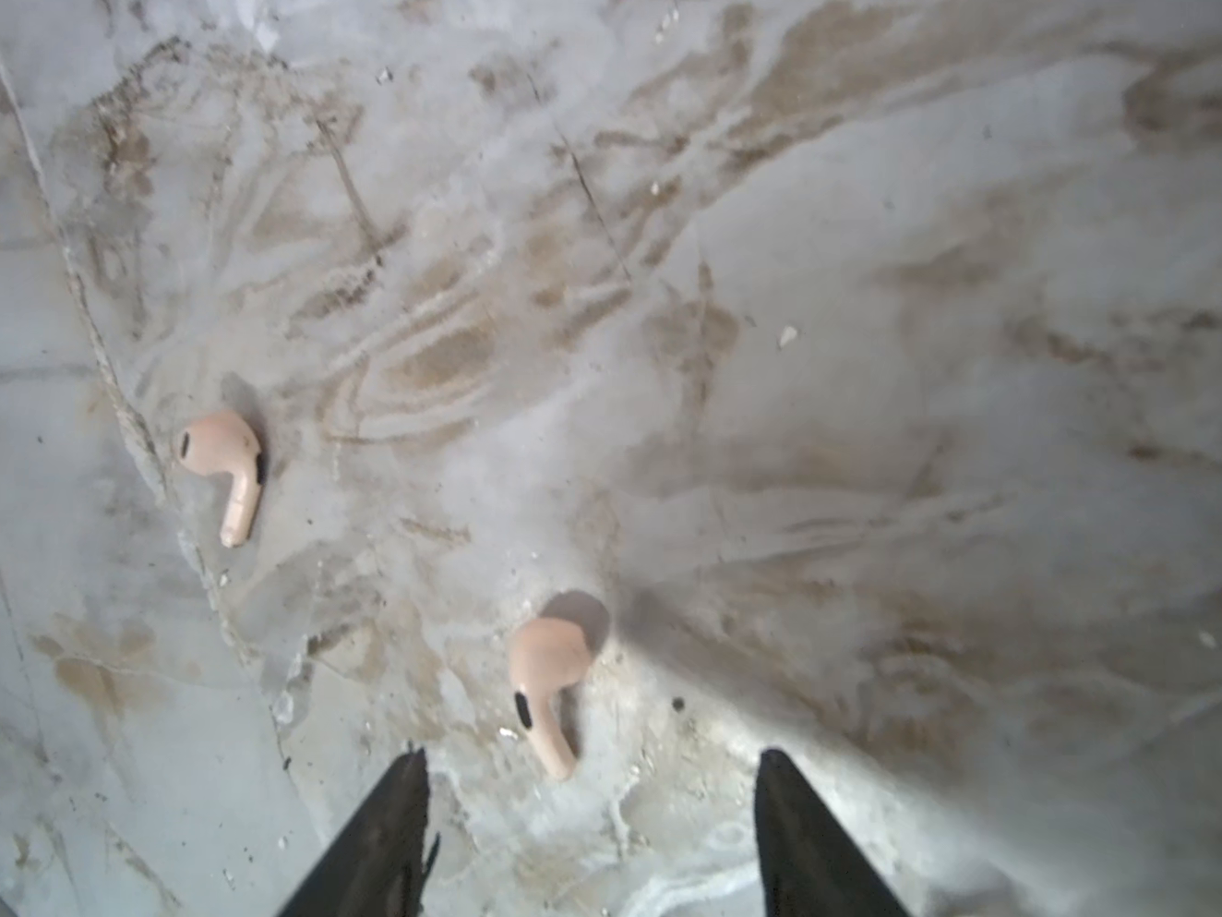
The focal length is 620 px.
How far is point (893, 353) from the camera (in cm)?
10.7
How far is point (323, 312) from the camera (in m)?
0.149
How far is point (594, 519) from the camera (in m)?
0.128
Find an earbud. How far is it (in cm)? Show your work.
Pixel: (220, 447)
Endpoints: (202, 417), (253, 517)
Span in pixels = √((253 - 202)² + (517 - 417)²) = 112 px
True span ≈ 2.6 cm
Distance from the camera = focal length × true span / span in pixels = 620 × 2.6 / 112 = 14.4 cm
